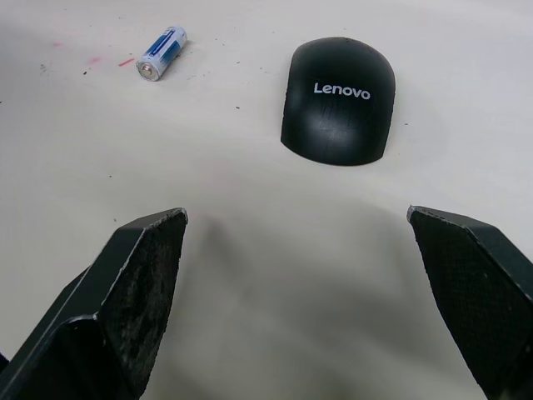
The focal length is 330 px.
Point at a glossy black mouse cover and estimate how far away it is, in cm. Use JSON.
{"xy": [337, 100], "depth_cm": 14.2}
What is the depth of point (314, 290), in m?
0.10
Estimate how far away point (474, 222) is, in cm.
7.7
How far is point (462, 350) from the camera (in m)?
0.07
